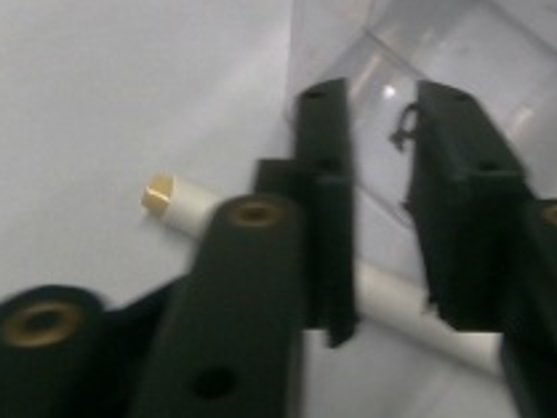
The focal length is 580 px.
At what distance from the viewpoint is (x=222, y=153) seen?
0.17 meters

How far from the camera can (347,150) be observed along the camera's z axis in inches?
3.60

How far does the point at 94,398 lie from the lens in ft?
0.20

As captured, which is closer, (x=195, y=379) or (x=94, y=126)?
(x=195, y=379)

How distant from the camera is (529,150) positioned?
174 millimetres

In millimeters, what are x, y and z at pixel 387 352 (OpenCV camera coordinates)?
(30, 39, 155)

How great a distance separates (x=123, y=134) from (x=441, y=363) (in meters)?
0.11

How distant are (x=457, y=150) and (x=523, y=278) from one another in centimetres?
2.2

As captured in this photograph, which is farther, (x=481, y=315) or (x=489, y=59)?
(x=489, y=59)

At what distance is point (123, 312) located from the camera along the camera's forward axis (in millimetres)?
74

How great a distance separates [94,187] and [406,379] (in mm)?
101

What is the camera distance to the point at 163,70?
0.18 meters

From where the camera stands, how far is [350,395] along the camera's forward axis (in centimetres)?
15.2

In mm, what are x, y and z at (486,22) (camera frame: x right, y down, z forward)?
(71, -64, 188)

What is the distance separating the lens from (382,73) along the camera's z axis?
181 mm

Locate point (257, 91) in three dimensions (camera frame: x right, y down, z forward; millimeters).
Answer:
(-6, -36, 178)

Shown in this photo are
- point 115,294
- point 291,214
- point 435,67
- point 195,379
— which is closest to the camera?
point 195,379

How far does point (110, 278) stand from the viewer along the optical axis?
16.0 centimetres

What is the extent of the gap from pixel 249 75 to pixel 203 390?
135 millimetres

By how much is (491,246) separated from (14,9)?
0.541ft

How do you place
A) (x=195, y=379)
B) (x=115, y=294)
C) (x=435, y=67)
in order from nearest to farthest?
(x=195, y=379) < (x=115, y=294) < (x=435, y=67)
